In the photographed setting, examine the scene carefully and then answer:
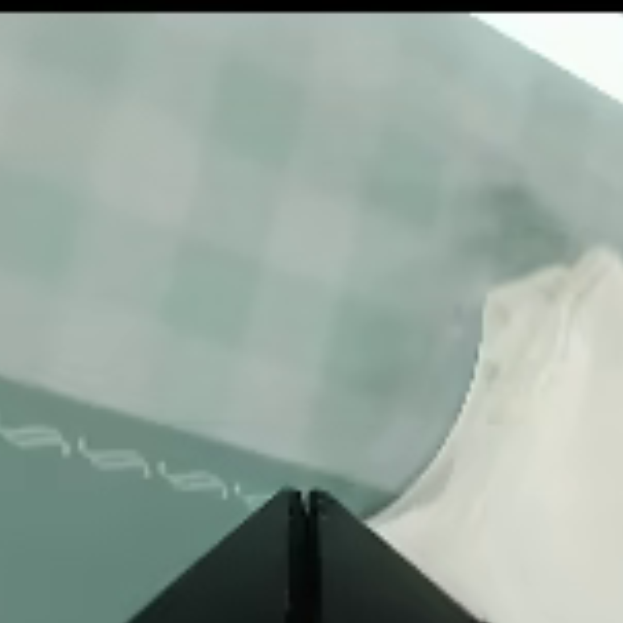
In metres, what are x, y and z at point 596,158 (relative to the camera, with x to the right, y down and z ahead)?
(0.144, -0.077, 0.507)

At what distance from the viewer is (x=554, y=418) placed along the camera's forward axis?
0.487m

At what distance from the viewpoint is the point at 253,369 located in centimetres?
42.3

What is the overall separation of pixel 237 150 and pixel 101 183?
6.1 cm

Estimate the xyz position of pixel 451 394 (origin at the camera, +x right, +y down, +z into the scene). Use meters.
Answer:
(0.066, 0.039, 0.464)

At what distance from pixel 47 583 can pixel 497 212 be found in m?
0.265

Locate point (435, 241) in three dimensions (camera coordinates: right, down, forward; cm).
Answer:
(5.8, -3.3, 46.4)

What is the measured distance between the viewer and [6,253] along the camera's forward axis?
0.384m

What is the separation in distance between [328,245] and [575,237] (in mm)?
137

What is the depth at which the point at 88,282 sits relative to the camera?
1.296ft

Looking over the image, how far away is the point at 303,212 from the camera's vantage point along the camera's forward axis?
436mm

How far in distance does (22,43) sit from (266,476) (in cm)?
20.1

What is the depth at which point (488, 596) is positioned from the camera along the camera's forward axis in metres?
0.463

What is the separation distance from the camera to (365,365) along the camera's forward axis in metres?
0.445

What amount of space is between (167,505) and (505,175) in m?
0.225

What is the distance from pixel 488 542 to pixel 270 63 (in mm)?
242

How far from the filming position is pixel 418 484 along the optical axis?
45.3 centimetres

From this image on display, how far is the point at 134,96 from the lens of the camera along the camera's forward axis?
1.349 feet
